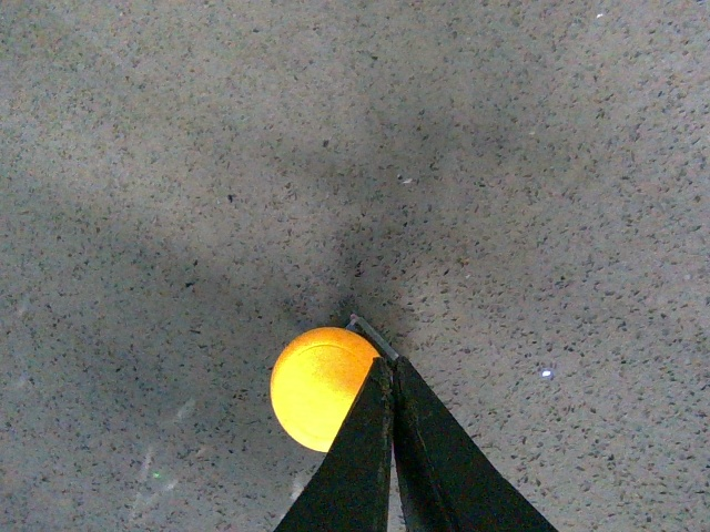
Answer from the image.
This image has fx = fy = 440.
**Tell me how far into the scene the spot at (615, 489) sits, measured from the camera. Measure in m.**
0.175 m

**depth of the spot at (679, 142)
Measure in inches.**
7.3 in

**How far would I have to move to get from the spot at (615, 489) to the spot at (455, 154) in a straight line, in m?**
0.154 m

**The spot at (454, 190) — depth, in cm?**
19.8 cm

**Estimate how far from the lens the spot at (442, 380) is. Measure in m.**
0.189 m

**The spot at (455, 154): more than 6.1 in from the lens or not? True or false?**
true

